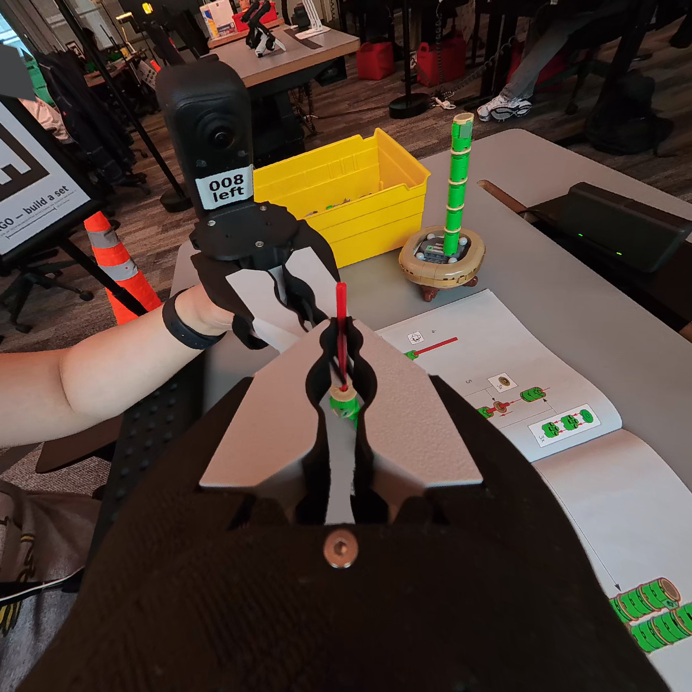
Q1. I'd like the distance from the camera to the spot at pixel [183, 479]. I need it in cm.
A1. 6.5

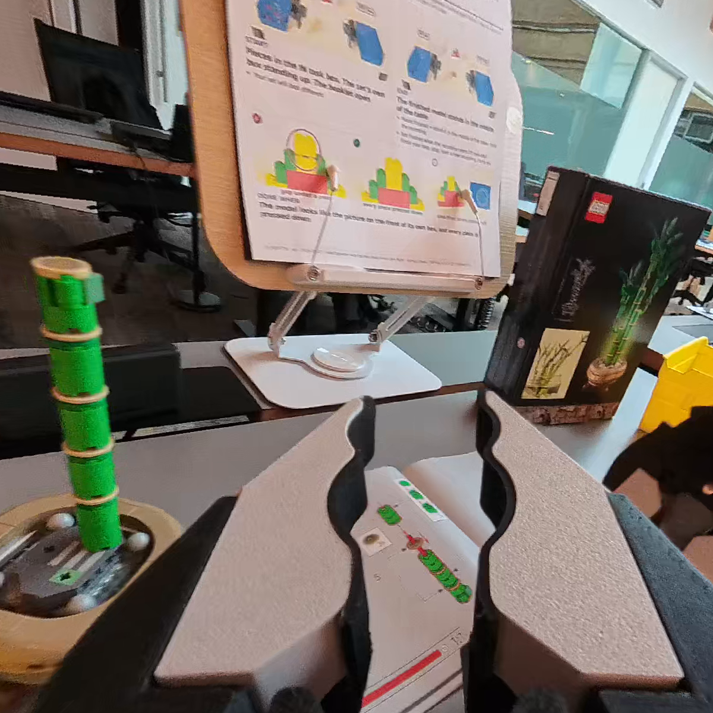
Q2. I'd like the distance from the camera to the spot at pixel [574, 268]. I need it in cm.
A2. 47.1

